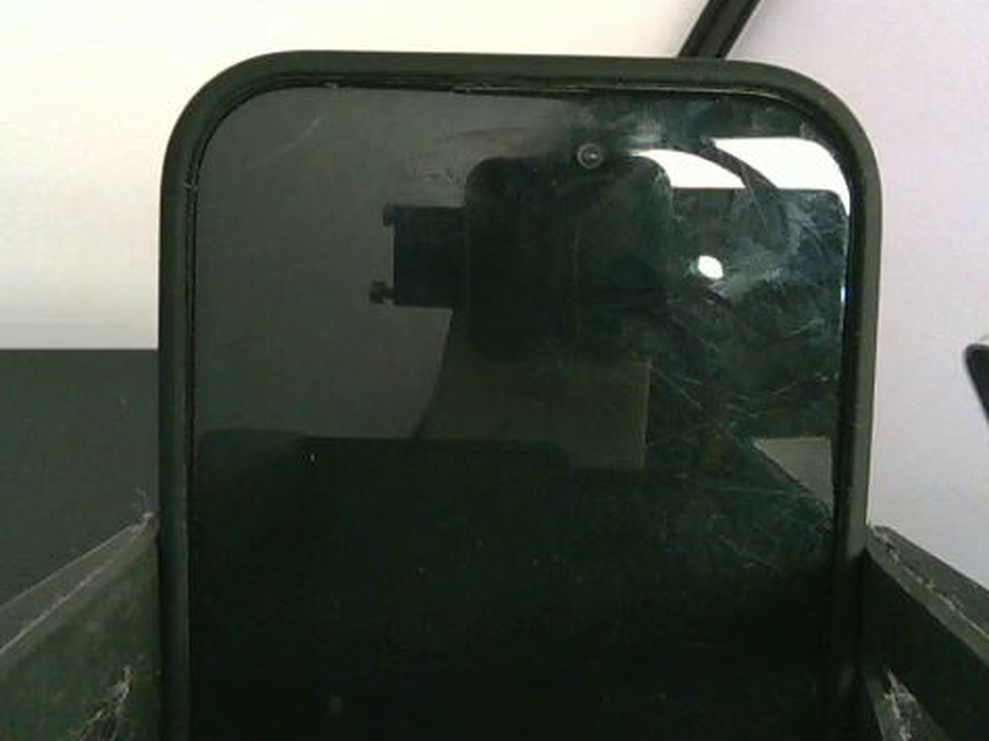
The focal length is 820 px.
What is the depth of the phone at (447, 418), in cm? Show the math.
Real size ~ 7.6 cm
Endpoints: (163, 418), (869, 418)
Size in pixels = 869 - 163 = 706 px
Distance from the camera = focal length * real size / size in pixels = 820 * 7.6 / 706 = 8.8 cm
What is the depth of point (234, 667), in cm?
8.8
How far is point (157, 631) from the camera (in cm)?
8.8
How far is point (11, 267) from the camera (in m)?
0.524
